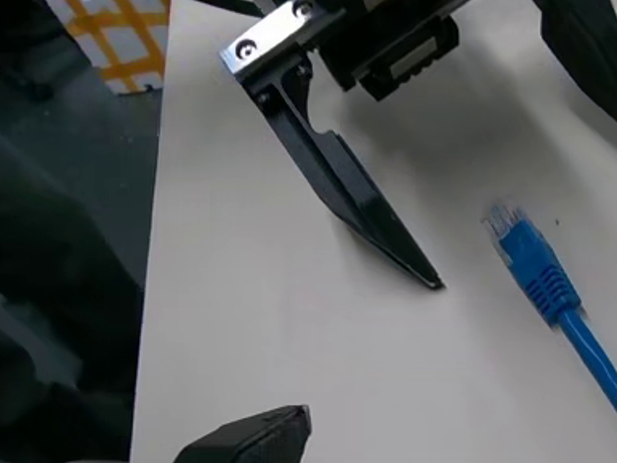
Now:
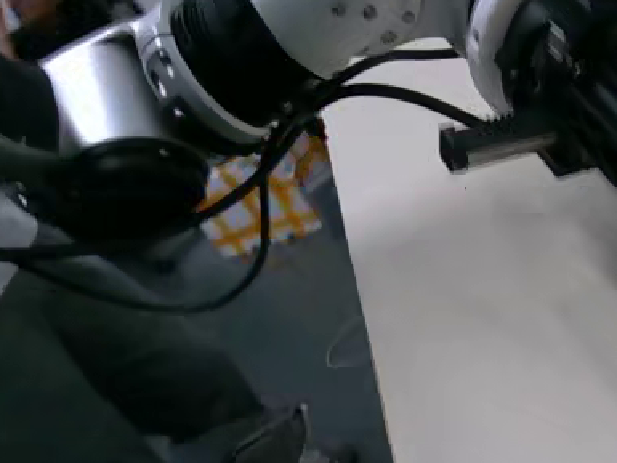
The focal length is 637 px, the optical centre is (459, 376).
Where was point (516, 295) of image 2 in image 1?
hidden
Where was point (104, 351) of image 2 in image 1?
out of view
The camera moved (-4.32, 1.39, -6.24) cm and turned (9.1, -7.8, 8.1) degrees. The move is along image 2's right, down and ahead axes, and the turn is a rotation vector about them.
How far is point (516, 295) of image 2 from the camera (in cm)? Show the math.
In image 1: hidden, so can't triangulate
Depth by eye ≈ 29.3 cm
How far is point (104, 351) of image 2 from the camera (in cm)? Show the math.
In image 1: out of view, so can't triangulate
Depth by eye ≈ 86.1 cm
